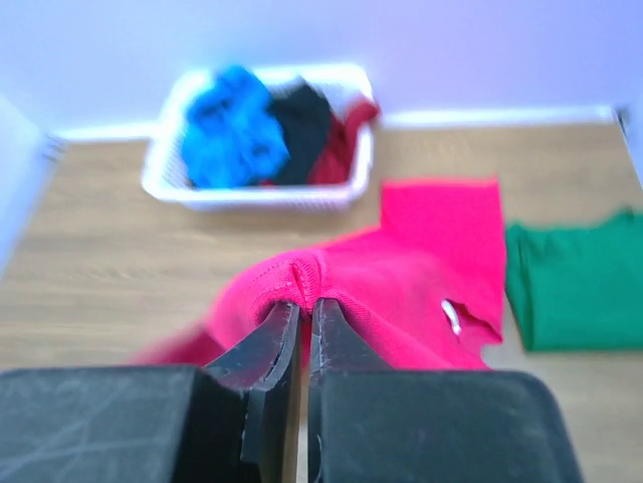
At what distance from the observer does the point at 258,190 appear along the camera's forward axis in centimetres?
58.8

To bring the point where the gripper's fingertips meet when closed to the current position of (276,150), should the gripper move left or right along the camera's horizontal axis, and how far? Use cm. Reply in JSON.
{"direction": "left", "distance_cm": 6.9}

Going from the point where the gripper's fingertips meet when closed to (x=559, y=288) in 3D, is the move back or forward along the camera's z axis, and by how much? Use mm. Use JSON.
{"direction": "forward", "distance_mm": 380}

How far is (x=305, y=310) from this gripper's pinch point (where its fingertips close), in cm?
3.0

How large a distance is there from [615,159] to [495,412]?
0.800 meters

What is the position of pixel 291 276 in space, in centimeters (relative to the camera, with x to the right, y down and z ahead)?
(-1.1, 1.1, 13.5)

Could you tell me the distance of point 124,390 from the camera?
33mm

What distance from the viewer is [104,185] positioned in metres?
0.779

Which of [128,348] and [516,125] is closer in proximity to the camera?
[128,348]

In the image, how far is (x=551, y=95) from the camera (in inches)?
27.20

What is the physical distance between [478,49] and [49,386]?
0.725 meters

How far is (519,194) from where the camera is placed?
2.122 ft

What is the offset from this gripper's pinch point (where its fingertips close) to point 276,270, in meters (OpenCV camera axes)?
(-0.011, -0.010, -0.011)

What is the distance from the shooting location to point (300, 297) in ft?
0.419

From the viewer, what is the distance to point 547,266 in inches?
21.73

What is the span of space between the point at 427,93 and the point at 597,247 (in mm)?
373

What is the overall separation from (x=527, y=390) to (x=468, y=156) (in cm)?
72.6

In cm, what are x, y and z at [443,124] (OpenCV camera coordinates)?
(22.4, -22.4, 74.0)

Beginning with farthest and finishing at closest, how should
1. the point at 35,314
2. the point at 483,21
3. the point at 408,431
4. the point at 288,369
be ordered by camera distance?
the point at 35,314 > the point at 483,21 > the point at 288,369 > the point at 408,431

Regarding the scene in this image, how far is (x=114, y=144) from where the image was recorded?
32.90 inches

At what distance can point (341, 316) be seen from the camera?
110mm

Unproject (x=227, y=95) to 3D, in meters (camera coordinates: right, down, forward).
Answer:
(-0.159, -0.247, 0.657)

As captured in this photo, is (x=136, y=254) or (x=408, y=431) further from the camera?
(x=136, y=254)

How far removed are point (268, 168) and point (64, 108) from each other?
49.9cm

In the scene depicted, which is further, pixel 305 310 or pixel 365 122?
pixel 365 122

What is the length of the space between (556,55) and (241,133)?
20.43 inches

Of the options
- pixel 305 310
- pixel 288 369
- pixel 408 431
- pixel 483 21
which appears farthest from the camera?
pixel 483 21
